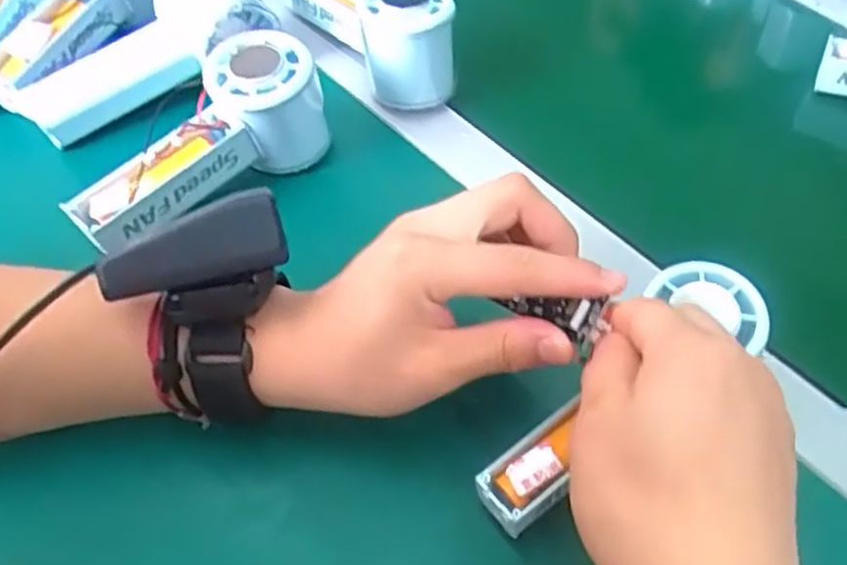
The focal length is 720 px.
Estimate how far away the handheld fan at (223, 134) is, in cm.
39.3
